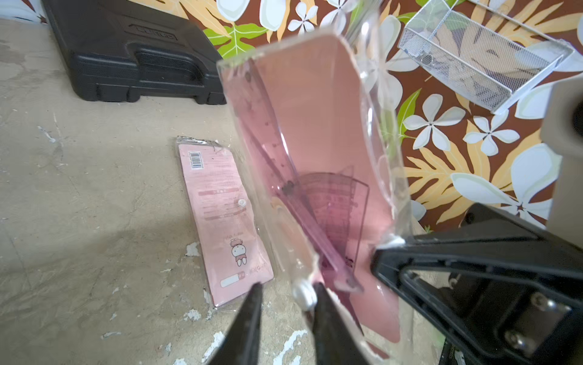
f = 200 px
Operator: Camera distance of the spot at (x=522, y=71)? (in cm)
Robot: ~44.9cm
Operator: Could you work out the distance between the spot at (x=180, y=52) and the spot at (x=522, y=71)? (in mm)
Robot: ~706mm
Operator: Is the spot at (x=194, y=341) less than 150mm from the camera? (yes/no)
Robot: No
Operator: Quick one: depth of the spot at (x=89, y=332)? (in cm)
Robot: ~16.6cm
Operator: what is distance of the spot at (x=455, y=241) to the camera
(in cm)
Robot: ~10.5cm
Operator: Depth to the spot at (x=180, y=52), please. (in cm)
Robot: ~34.3cm
